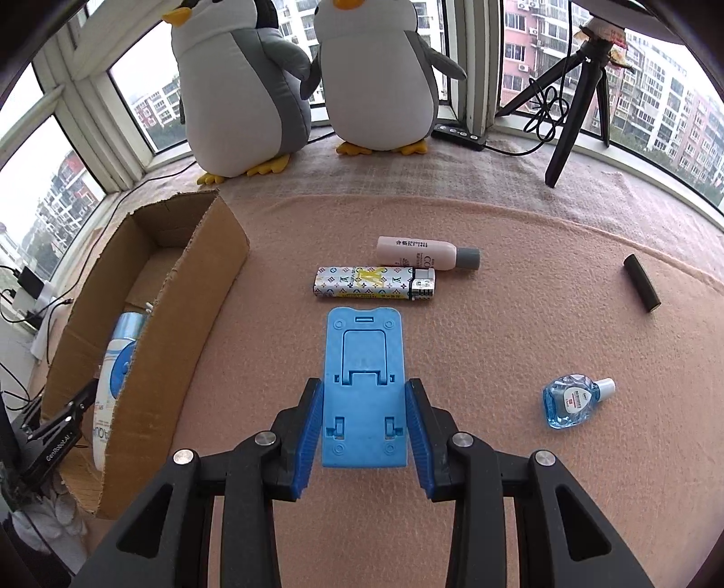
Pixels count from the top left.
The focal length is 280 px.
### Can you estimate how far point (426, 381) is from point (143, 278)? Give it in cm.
30.5

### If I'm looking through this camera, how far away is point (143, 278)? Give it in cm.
23.9

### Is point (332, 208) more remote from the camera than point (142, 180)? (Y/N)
N

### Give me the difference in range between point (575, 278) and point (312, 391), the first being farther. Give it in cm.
6.5

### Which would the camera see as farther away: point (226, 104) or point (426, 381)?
point (226, 104)

